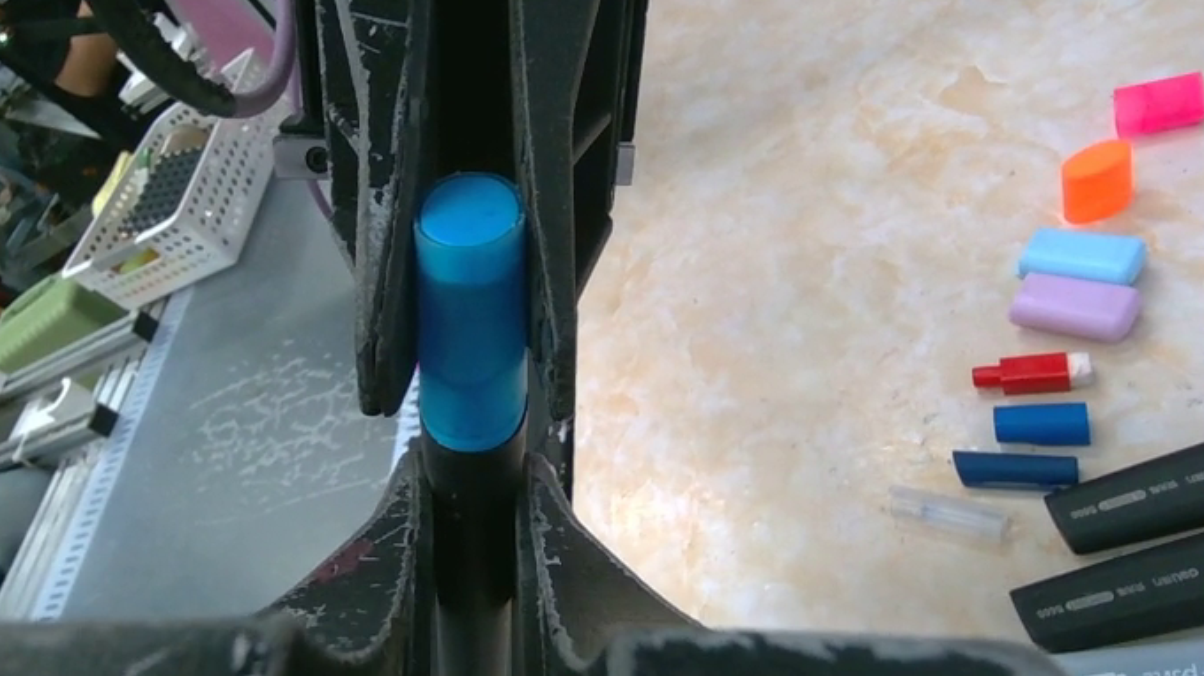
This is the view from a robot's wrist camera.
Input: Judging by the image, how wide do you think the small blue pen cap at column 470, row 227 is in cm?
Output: ~1.4 cm.
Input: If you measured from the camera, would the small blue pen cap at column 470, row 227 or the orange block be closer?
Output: The small blue pen cap.
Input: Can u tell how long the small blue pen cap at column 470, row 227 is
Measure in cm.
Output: ~3.9 cm.
